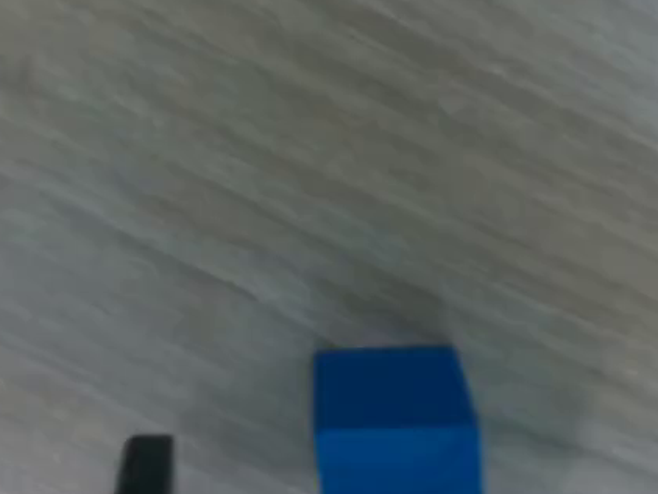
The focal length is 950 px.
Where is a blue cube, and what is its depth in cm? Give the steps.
Position in the image: (396, 421)
Edges: (315, 424), (476, 424)
Apparent size = 476 − 315 = 161 px
True size ≈ 2.5 cm
Depth = focal length × true size / apparent size = 950 × 2.5 / 161 = 14.8 cm
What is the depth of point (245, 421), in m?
0.177
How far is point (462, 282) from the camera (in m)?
0.167
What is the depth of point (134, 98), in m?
0.161
